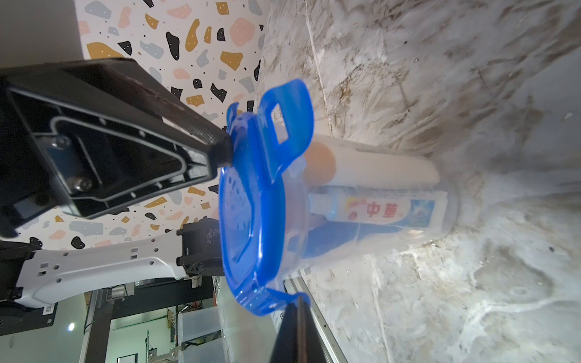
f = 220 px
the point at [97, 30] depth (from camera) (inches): 18
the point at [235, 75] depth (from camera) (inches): 23
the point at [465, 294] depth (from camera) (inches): 6
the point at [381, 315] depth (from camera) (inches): 8
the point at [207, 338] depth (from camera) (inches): 30
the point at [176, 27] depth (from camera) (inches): 20
